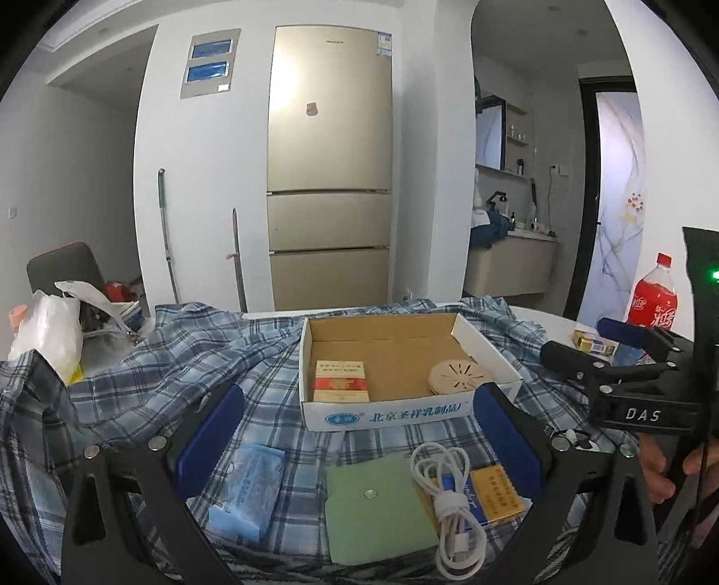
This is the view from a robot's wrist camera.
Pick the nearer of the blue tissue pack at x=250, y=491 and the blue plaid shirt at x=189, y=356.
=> the blue tissue pack
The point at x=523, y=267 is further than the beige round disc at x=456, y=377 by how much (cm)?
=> 121.2 cm
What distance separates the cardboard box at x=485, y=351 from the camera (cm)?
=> 34.3 cm
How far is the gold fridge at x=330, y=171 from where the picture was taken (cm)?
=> 102.9 cm
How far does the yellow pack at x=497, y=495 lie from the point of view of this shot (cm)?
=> 15.7 cm
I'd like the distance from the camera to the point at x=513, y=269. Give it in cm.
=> 151.3 cm
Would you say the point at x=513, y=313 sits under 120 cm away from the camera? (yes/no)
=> yes
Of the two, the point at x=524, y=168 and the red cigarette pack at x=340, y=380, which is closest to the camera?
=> the red cigarette pack at x=340, y=380
